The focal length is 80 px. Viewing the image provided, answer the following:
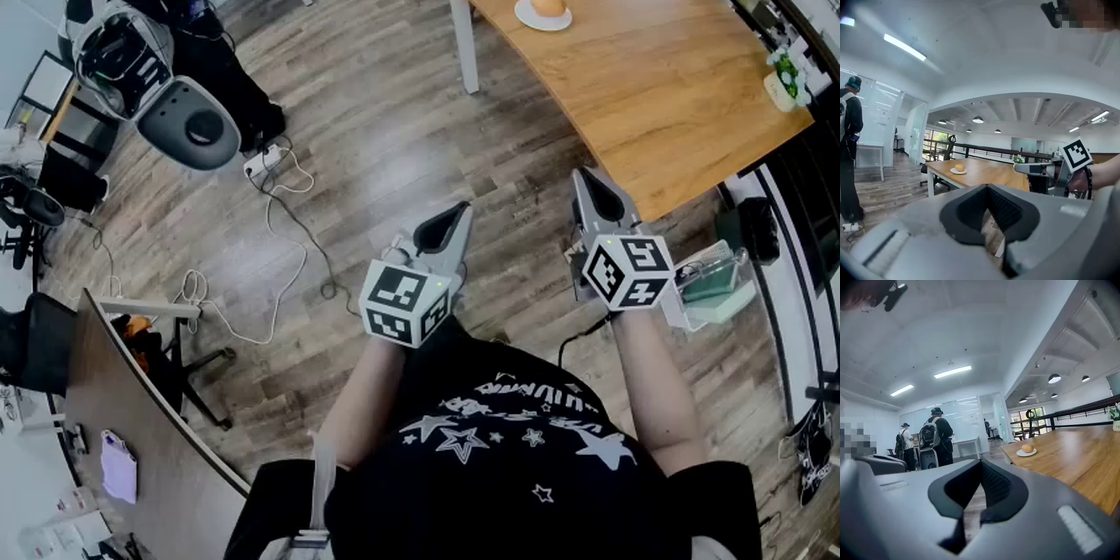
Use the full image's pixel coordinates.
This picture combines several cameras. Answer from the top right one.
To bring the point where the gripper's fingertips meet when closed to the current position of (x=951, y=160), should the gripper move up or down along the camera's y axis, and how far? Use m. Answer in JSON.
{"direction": "down", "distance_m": 0.237}

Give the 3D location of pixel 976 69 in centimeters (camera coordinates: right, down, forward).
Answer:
(-12.2, -205.6, 199.0)

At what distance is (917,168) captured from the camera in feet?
7.644

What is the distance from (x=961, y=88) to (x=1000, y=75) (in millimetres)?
1160

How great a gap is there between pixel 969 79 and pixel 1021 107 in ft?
12.022

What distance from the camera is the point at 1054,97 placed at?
3.819ft

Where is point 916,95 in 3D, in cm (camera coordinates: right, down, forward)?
(-226.6, -159.2, 235.3)

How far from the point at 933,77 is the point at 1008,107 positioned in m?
4.145

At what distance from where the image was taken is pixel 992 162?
1.349 meters

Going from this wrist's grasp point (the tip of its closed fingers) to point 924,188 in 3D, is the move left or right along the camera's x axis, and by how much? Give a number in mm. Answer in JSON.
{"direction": "left", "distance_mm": 1154}

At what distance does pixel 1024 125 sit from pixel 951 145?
607.9cm

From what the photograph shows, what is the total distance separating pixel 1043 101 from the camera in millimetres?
3288

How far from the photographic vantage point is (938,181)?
1.526 m

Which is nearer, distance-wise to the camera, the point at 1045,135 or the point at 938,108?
the point at 938,108

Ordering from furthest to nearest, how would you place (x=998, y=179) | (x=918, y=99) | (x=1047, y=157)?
(x=918, y=99) → (x=1047, y=157) → (x=998, y=179)

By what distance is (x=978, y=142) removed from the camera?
7.098 m

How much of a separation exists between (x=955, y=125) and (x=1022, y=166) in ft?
20.493

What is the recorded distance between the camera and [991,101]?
170.64 inches

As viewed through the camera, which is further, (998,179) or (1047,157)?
(1047,157)

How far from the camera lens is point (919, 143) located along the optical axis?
2.697m

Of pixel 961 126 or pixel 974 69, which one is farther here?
pixel 961 126

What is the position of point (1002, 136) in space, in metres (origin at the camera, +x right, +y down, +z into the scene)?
(1.801, -0.241, 6.396)

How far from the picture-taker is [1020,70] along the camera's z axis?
1.377 m

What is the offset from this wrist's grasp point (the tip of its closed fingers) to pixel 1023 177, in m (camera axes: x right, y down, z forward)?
(0.431, 0.327, 0.621)

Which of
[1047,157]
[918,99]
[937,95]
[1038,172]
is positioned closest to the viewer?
[1038,172]

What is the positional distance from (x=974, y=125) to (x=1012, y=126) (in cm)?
323.6

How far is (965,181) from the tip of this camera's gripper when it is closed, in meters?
0.516
